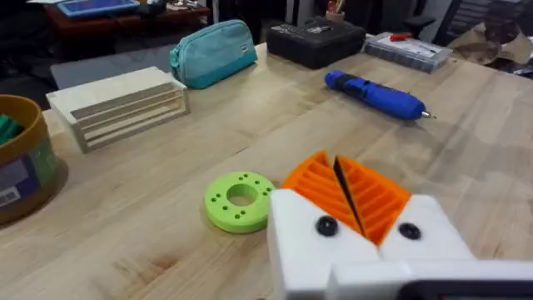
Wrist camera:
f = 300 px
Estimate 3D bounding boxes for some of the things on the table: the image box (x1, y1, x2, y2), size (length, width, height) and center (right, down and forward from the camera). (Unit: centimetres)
- green ring: [204, 172, 275, 233], [8.7, 7.6, 2.1], [-3.4, 6.3, 37.0] cm

